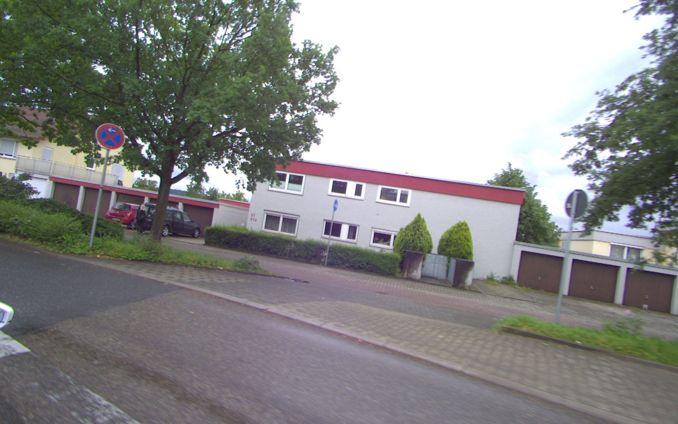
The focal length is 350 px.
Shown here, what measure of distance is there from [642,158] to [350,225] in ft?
51.4

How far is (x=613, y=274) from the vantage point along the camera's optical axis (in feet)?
63.6

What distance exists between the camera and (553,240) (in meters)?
28.2

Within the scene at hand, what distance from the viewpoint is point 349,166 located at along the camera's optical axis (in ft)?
72.9

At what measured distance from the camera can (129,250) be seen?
869 cm

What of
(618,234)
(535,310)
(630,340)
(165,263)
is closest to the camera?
(630,340)

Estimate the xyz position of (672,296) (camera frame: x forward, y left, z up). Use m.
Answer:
(18.86, -17.96, -3.88)

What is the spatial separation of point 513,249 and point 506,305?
24.1 ft

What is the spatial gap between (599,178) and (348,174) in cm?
1524

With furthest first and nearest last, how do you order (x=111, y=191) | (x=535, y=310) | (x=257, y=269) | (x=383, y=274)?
(x=111, y=191)
(x=383, y=274)
(x=535, y=310)
(x=257, y=269)

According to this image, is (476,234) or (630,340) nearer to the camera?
(630,340)

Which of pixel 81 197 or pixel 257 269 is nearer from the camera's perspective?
pixel 257 269

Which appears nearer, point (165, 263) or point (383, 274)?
point (165, 263)

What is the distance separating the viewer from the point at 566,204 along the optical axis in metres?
7.40

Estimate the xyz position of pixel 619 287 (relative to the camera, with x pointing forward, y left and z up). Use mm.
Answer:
(19200, -15367, -3506)

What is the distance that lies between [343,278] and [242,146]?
6.75 m

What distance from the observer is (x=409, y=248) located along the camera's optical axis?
18.4 metres

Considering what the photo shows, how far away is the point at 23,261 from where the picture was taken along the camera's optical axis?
21.4ft

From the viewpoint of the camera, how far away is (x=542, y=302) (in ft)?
51.1

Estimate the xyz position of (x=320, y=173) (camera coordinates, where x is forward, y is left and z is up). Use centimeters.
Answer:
(2260, 131, 300)

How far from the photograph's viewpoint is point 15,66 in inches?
357

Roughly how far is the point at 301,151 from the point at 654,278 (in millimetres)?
20536

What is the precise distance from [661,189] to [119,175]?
41.5 meters
